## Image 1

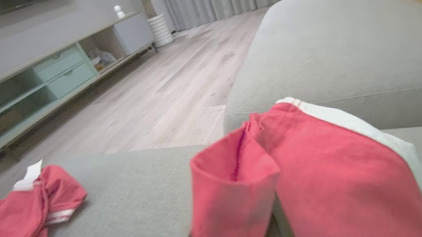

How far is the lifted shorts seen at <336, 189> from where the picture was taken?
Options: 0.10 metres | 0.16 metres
0.10 metres
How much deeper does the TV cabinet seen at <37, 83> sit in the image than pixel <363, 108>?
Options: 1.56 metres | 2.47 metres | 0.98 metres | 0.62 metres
1.56 metres
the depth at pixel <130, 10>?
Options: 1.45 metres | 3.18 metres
3.18 metres
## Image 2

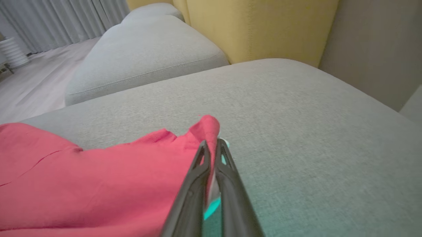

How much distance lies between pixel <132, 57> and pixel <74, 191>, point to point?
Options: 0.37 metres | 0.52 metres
0.52 metres
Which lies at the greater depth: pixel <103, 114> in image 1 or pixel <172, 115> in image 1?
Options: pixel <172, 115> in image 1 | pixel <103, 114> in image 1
pixel <103, 114> in image 1
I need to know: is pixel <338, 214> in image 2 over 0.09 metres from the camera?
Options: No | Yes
Yes
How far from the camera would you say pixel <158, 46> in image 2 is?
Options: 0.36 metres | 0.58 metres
0.58 metres
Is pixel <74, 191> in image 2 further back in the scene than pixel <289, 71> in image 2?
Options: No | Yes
No
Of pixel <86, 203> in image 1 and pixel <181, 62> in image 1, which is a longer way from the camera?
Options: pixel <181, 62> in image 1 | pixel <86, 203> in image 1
pixel <181, 62> in image 1
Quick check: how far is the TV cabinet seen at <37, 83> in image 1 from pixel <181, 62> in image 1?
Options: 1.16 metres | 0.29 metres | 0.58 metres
1.16 metres
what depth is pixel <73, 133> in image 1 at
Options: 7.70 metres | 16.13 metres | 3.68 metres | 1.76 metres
1.76 metres
